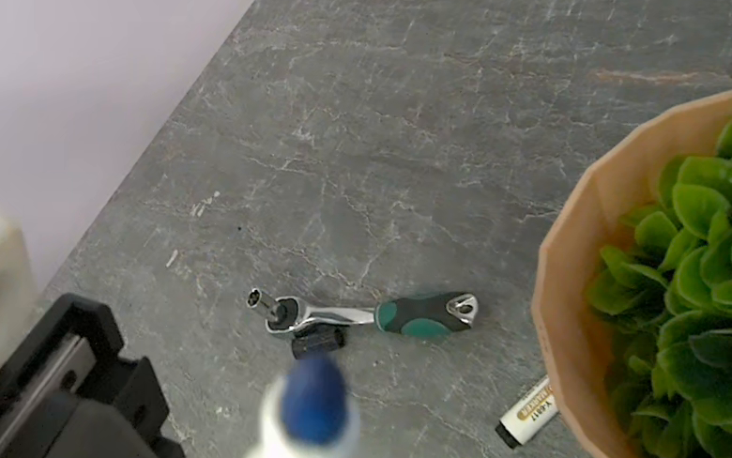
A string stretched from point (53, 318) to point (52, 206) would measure 23.1 inches.
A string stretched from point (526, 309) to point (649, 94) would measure 5.3 inches.
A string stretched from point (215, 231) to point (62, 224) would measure 10.1 inches.
